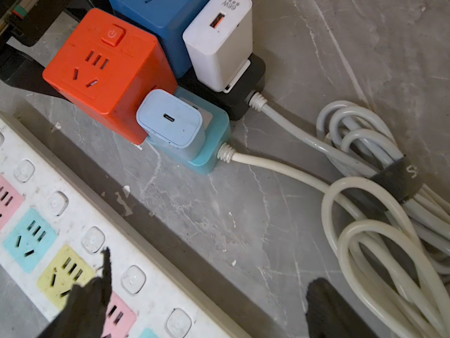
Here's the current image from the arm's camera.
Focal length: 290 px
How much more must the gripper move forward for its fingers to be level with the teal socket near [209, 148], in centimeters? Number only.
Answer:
12.6
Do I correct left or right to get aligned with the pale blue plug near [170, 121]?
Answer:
left
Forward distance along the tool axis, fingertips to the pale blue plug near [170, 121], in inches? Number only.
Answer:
4.0
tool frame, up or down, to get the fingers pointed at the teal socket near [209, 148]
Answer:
down
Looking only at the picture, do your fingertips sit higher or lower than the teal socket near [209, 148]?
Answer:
lower
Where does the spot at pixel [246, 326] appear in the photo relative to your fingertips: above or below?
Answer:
below
